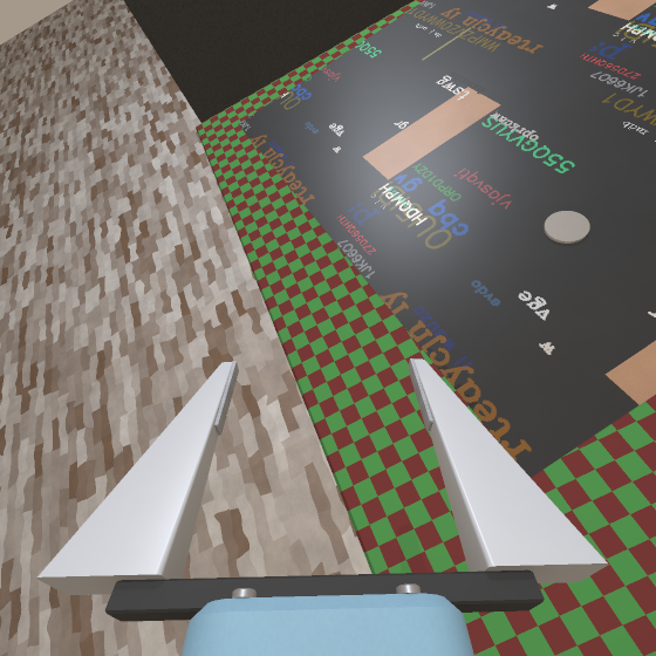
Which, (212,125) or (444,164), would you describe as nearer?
(444,164)

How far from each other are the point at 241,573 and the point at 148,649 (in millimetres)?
260

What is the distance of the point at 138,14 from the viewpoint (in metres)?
0.401

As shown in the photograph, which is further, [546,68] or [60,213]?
[60,213]

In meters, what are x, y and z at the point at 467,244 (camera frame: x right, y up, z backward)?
(0.090, 0.054, -0.205)

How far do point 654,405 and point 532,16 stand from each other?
32.9cm

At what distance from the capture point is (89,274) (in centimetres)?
128.2

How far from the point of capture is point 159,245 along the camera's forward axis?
1242 millimetres

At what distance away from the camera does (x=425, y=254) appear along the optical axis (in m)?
0.210

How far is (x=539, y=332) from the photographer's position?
173mm

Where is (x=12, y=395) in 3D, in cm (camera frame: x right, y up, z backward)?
(-111.3, -23.7, -112.9)

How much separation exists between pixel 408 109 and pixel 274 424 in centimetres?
74.7

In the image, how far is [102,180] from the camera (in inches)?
60.53

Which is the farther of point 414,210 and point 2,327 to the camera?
point 2,327

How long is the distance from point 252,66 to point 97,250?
1193 millimetres

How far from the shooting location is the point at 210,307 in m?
1.053

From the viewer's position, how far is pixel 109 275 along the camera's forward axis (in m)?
1.248
